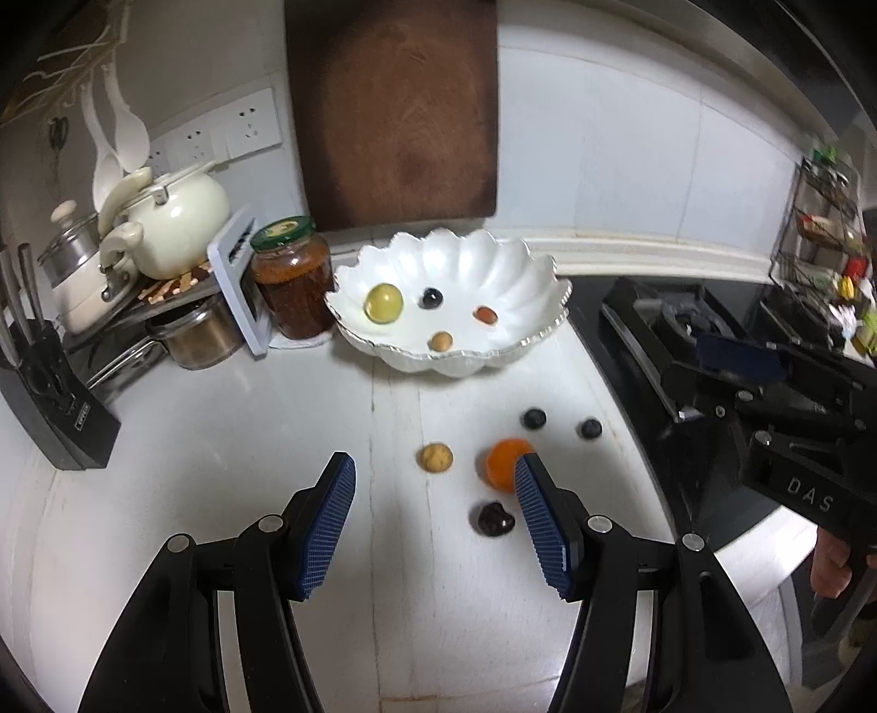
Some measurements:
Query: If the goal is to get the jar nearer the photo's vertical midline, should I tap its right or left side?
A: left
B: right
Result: A: left
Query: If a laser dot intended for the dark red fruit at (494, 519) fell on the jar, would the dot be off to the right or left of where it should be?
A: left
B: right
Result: A: left
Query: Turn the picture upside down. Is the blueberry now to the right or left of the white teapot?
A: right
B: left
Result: B: left
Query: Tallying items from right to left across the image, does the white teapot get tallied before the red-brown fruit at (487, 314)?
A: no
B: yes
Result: A: no
